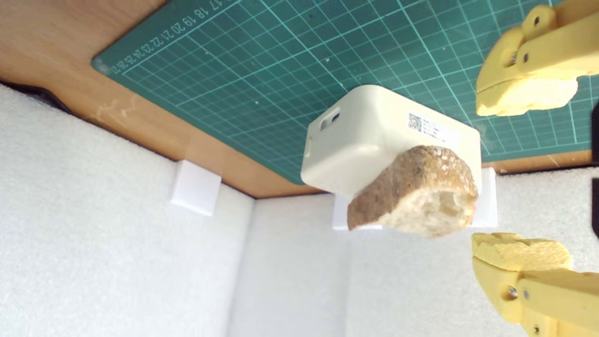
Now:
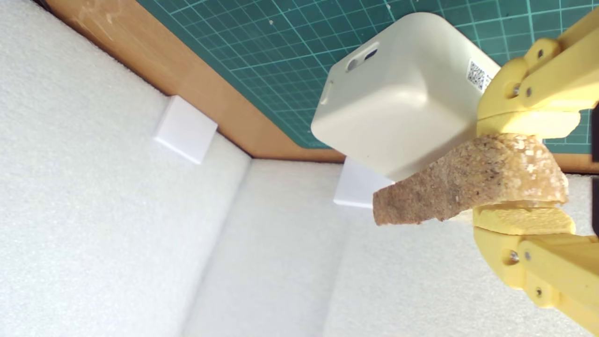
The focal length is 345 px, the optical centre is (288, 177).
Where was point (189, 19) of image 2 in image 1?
[192, 107]
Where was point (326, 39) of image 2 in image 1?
[301, 108]
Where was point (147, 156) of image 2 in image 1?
[166, 217]
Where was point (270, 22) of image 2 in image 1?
[256, 102]
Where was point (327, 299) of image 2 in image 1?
[342, 316]
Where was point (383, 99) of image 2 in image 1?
[349, 152]
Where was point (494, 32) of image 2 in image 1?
[421, 90]
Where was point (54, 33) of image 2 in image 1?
[77, 131]
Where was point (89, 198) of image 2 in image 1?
[123, 263]
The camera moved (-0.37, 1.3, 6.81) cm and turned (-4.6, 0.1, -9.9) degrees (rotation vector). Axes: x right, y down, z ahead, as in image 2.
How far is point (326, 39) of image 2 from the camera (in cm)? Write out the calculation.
Match in image 1: (301, 108)
Lens distortion: small
With the camera's turn undone = (301, 108) rotated by (4.6, -0.1, 9.9) degrees = (315, 82)
Disparity in y = 82 − 39 = 43 px
Pixels from centre = 82 − 177 = -95 px
Depth = (focal length × move down − pixels from centre × move ahead) / disparity = (345 × 1.3 − (-95) × 6.81) / 43 = (448.5 − (-646.95)) / 43 = 1095.45 / 43 = 25.5 cm
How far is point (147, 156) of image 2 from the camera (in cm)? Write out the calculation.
Match in image 1: (166, 217)
Lens distortion: small
With the camera's turn undone = (166, 217) rotated by (4.6, -0.1, 9.9) degrees = (163, 168)
Disparity in x = 163 − 147 = 16 px
Pixels from centre = 163 − 288 = -125 px
Depth = (focal length × move right − pixels from centre × move ahead) / disparity = (345 × (-0.37) − (-125) × 6.81) / 16 = (-127.65 − (-851.25)) / 16 = 723.6 / 16 = 45.2 cm
